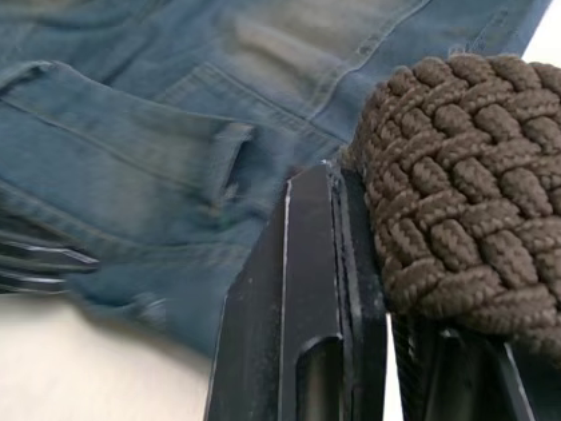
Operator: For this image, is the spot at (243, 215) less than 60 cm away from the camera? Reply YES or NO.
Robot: YES
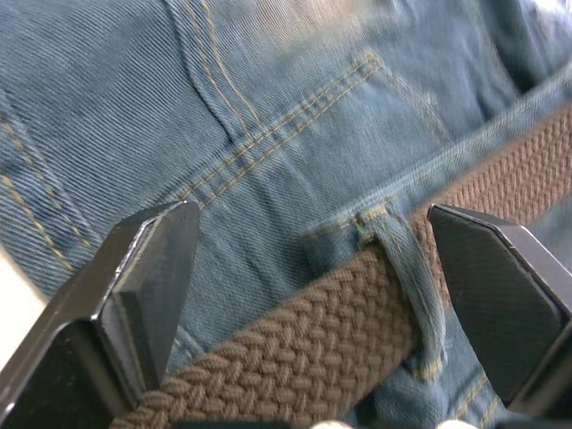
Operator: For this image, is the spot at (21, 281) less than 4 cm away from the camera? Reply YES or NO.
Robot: NO
